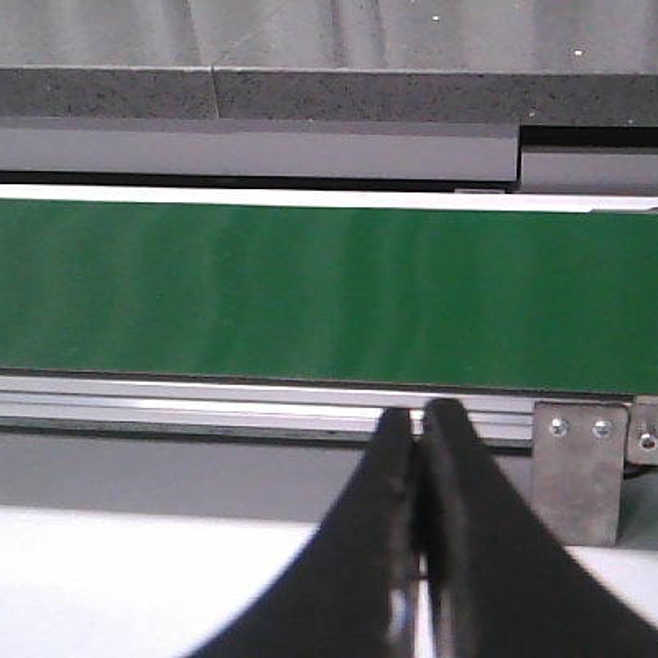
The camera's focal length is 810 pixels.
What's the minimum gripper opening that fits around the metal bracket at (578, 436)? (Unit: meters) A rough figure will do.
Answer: 0.03 meters
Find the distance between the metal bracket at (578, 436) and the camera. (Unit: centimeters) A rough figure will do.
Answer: 30 centimeters
